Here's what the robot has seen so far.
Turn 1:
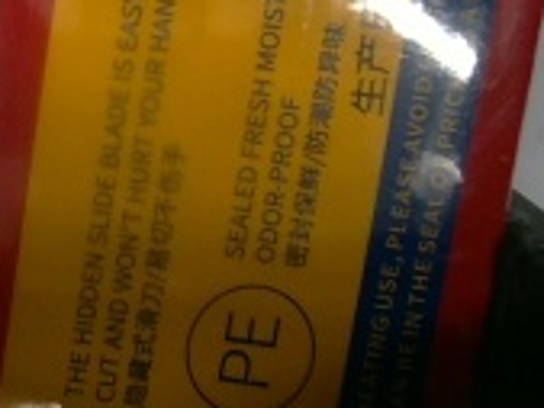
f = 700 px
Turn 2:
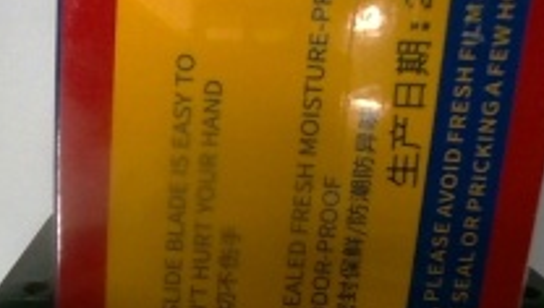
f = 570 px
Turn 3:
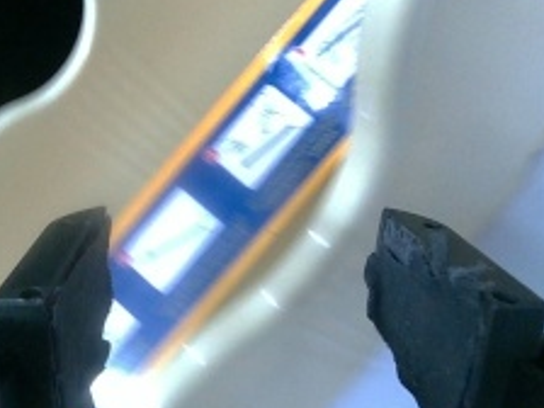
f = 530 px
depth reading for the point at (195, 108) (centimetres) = 31.0
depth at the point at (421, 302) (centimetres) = 8.8
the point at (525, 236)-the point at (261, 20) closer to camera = point at (525, 236)
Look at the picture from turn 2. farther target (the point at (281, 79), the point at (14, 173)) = point at (14, 173)
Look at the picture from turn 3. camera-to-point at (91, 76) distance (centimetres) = 26.5
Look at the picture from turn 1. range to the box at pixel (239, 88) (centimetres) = 6.3
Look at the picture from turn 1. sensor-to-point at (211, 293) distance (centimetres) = 6.5
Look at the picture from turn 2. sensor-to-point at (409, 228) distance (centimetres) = 6.3
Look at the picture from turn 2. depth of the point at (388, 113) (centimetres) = 6.2
